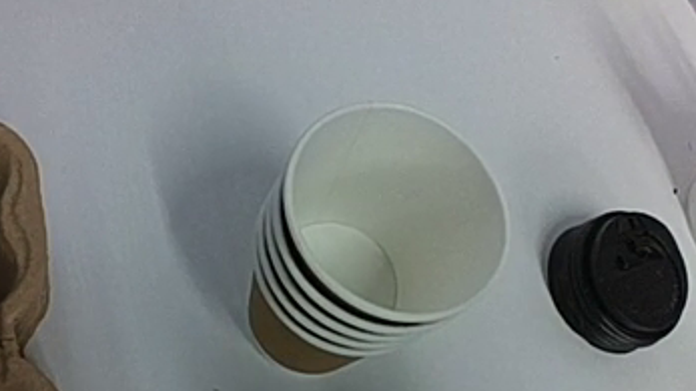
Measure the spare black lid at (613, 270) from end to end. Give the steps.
Real size ≈ 8.6 cm
Opposite edges: (593, 220), (645, 346)
Size in the image = √((645 - 593)² + (346 - 220)²) = 136 px
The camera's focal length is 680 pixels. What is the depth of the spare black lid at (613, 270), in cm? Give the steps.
Distance from the camera = focal length · real size / size in the image = 680 · 8.6 / 136 = 43.0 cm
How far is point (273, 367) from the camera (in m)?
0.36
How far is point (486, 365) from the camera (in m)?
0.40
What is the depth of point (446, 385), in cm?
38.3
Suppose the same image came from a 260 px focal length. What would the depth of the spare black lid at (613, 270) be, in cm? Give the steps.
Distance from the camera = focal length · real size / size in the image = 260 · 8.6 / 136 = 16.4 cm
